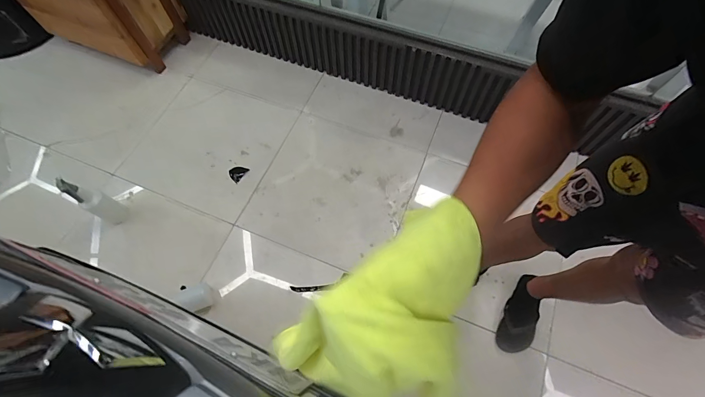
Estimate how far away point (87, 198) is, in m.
1.176
